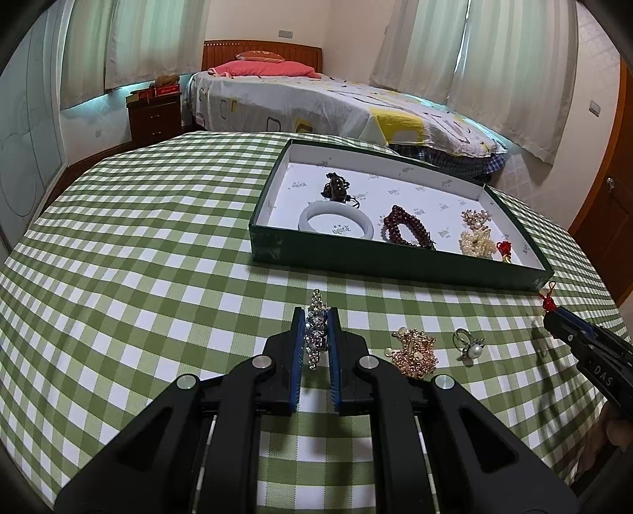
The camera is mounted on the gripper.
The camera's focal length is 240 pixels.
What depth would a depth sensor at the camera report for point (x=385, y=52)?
150 cm
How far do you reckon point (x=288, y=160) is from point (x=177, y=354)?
28 cm
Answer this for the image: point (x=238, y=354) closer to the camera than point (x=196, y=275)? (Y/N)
Y
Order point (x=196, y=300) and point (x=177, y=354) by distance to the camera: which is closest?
point (x=177, y=354)
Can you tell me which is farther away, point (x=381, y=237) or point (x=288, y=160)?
point (x=288, y=160)
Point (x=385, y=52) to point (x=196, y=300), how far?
233 cm
